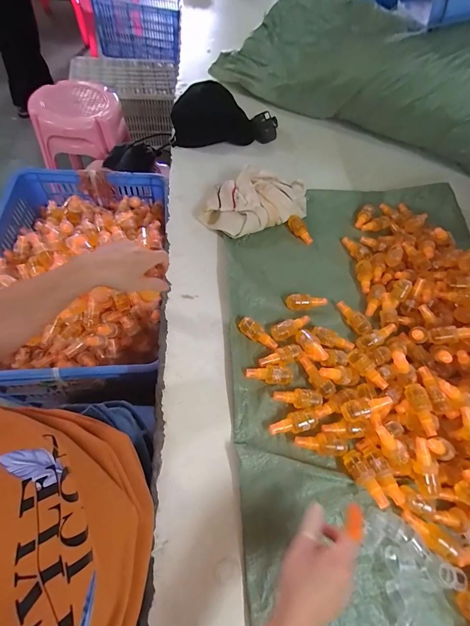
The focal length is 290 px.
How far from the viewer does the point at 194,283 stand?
582 millimetres

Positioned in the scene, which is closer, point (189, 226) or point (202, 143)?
point (189, 226)

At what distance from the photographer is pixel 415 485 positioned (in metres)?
0.45

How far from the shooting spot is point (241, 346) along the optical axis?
1.728 feet

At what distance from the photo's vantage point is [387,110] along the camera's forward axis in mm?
804

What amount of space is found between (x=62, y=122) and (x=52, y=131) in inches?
2.39

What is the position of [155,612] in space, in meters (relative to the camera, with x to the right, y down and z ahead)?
(-0.095, 0.358, 0.352)

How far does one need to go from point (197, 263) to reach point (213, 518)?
1.432ft

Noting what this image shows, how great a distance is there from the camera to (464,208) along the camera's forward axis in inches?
32.71

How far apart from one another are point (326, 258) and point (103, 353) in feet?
1.82

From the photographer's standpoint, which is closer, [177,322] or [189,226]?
[177,322]

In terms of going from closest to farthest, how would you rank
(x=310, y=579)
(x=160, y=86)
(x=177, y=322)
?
1. (x=310, y=579)
2. (x=177, y=322)
3. (x=160, y=86)

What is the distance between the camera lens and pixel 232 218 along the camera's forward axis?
631 millimetres

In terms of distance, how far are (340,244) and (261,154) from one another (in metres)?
0.35

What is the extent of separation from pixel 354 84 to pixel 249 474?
950 mm

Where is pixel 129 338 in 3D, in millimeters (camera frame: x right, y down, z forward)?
(-247, 59, 689)

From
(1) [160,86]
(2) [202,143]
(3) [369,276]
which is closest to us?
(3) [369,276]

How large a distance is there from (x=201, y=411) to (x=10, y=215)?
732 millimetres

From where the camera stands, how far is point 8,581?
0.617 ft

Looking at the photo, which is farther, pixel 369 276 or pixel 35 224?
pixel 35 224

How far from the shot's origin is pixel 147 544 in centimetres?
35.3

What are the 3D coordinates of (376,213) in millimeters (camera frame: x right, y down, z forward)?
(350, -245, 728)

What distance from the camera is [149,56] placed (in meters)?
1.72
